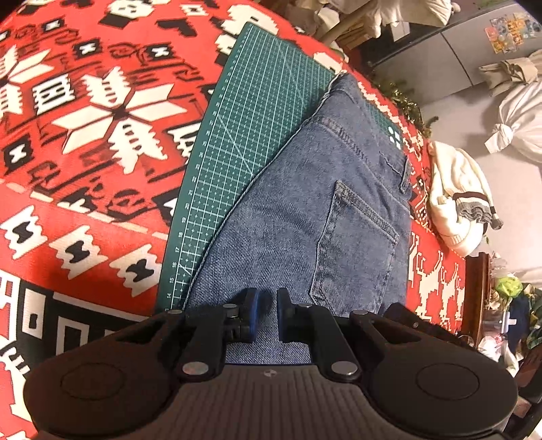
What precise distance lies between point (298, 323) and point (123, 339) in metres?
0.066

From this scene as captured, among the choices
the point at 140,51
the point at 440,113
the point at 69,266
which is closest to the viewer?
the point at 69,266

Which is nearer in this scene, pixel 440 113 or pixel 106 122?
pixel 106 122

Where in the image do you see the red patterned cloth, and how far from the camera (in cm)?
(85, 142), 12.5 cm

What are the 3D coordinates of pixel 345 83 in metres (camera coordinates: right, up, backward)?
(0.075, 0.154, -0.212)

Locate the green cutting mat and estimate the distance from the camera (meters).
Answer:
(237,112), 0.189 meters

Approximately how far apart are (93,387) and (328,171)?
20.6 centimetres

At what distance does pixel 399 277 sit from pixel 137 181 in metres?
0.275

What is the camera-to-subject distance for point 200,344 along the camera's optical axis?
69 millimetres

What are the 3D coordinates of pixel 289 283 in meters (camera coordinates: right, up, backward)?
(0.014, -0.035, -0.182)

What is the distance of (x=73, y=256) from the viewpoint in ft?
0.384

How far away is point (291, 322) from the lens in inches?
3.81

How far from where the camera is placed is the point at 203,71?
17.7cm

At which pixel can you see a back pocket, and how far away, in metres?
[359,244], 0.224 metres

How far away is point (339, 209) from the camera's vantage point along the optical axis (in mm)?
210

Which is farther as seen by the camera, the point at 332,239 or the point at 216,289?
the point at 332,239

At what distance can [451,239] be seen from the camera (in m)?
0.352

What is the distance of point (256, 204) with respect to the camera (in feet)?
0.557

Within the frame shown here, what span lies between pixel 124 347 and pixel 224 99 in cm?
19.1

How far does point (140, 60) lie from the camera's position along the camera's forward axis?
147 millimetres
